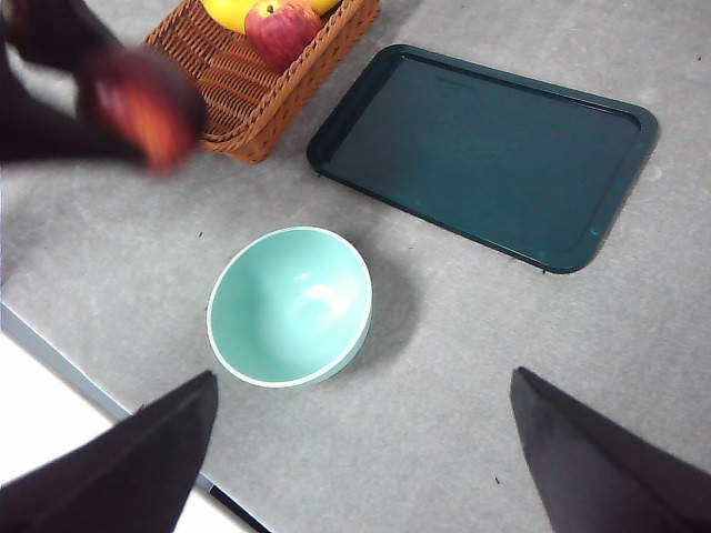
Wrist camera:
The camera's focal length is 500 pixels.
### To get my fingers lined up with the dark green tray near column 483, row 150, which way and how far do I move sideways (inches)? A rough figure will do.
Something like 4 inches to the right.

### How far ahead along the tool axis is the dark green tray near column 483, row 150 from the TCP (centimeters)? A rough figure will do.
Around 33 centimeters to go.

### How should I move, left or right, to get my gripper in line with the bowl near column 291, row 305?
From what I can see, left.

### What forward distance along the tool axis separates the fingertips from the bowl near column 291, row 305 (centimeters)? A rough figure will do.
I'd say 26 centimeters.

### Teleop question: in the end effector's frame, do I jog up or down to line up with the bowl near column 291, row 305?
The gripper should go down.

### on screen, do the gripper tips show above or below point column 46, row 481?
In the image, the gripper tips are above point column 46, row 481.

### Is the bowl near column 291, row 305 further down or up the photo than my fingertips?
In the photo, the bowl near column 291, row 305 appears further up.

